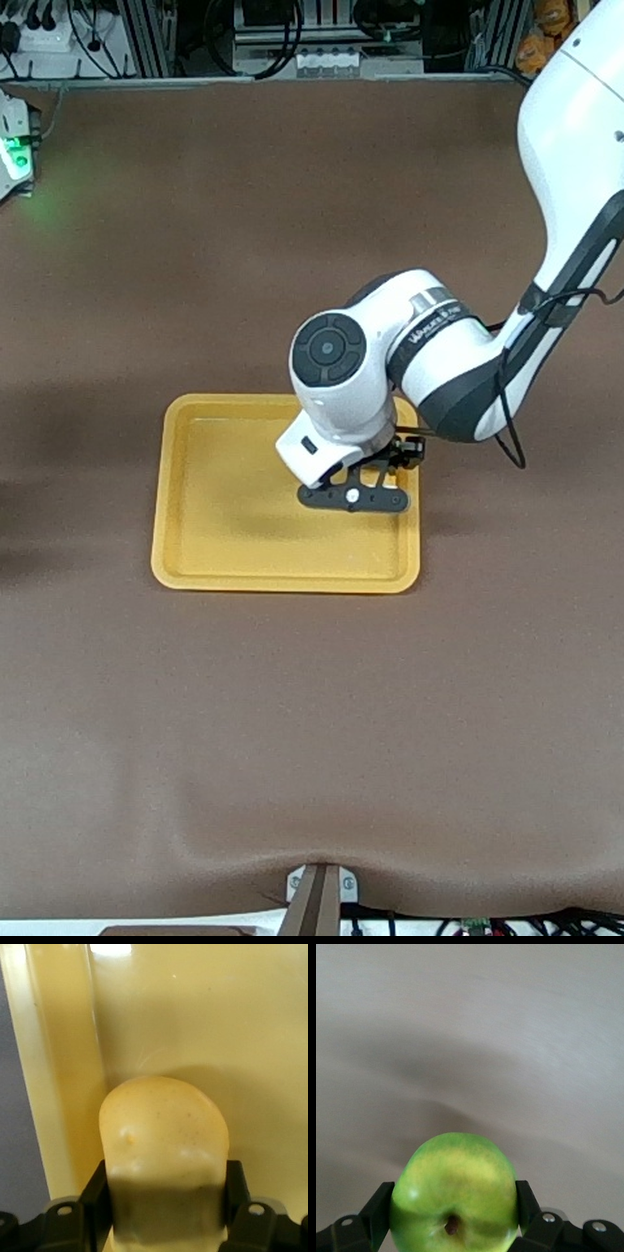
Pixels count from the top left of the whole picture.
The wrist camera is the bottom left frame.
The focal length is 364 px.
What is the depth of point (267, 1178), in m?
0.190
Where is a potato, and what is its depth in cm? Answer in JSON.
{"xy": [164, 1133], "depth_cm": 13.3}
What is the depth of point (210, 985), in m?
0.170
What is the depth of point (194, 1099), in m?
0.144
